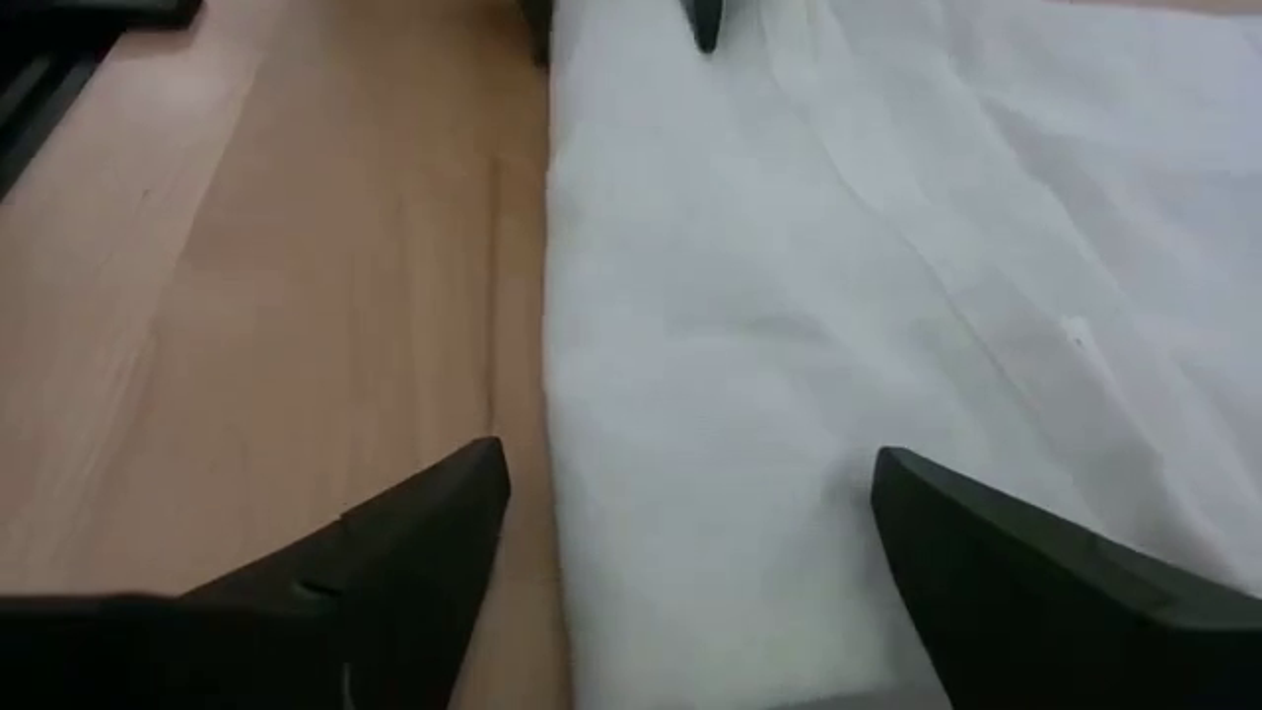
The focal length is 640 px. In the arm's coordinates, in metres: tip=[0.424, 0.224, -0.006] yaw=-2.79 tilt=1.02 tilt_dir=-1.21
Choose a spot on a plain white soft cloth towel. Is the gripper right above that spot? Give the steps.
Plain white soft cloth towel: at (904, 213)
Going straight down, the gripper lands at: (697, 471)
Error right in the picture ≈ 0.055 m
Error up in the picture ≈ 0.071 m
Picture right, in the arm's axes = (cos(yaw), sin(yaw)) = (cos(-2.79), sin(-2.79)) = (-0.939, -0.344)
Picture up, in the arm's axes = (-sin(yaw), cos(yaw)) = (0.344, -0.939)
Move = error right × picture right + error up × picture up = 0.055 × (-0.939, -0.344) + 0.071 × (0.344, -0.939) = (-0.027, -0.086) m
Goal = tip + move = (0.424, 0.224) + (-0.027, -0.086) = (0.397, 0.138) m
Distance to move = √((-0.027)² + (-0.086)²) = 0.090 m
Lined up (within 0.02 m)? 0.090 ≥ 0.02, so no
